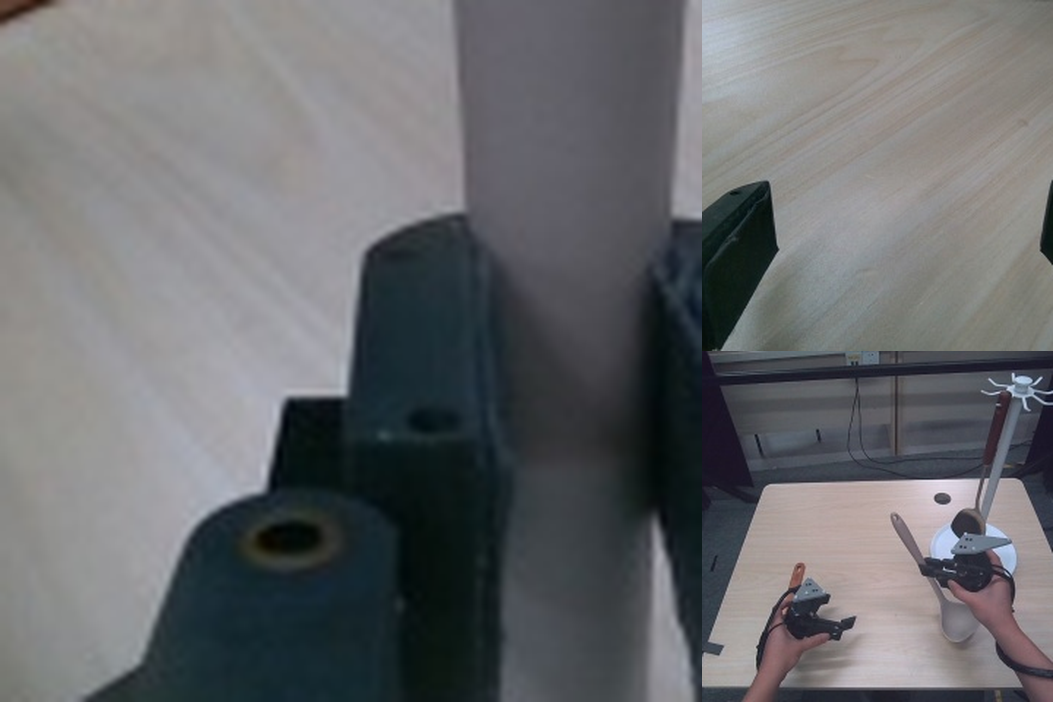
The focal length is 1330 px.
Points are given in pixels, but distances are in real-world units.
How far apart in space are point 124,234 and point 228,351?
4.8 cm

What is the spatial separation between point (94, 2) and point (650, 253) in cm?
31.4

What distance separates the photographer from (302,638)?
2.55 inches

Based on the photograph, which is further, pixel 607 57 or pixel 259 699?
pixel 607 57

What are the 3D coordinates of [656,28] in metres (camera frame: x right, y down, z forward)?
(0.020, -0.022, 0.086)

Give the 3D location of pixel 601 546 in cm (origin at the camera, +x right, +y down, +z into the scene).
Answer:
(2.0, 1.5, 10.5)

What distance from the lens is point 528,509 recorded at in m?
0.103

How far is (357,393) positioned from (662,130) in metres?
0.029

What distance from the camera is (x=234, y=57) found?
35.2 centimetres

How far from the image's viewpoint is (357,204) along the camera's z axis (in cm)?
30.8

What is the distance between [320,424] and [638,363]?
2.4cm

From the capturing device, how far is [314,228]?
0.998ft

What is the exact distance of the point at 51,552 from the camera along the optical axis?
257mm

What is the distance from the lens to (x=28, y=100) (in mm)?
353

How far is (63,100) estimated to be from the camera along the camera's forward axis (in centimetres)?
35.1

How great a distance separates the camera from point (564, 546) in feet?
0.344

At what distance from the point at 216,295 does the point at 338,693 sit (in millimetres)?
238

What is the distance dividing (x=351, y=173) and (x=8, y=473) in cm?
10.4

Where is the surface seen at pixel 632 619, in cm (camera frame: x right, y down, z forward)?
(2.4, 2.3, 11.4)
